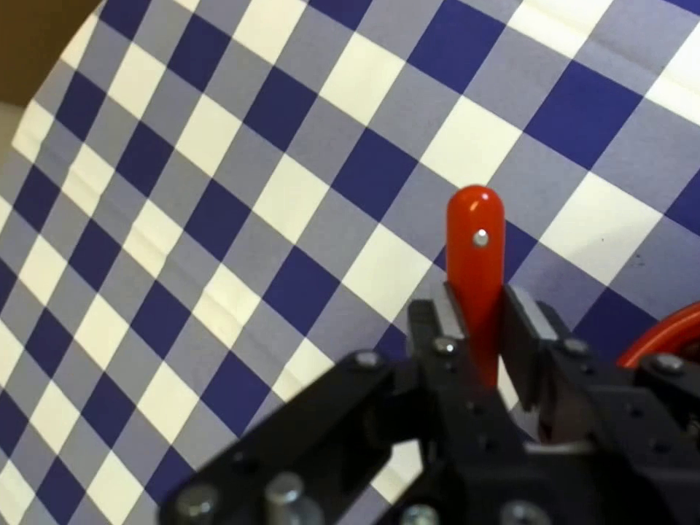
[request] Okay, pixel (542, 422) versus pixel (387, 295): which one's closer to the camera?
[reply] Pixel (542, 422).
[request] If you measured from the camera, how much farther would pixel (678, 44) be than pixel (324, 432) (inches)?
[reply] 6.1 inches.
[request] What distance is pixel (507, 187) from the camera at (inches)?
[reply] 11.2 inches.
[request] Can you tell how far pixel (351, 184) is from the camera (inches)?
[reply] 12.8 inches.
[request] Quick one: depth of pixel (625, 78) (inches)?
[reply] 10.3 inches.
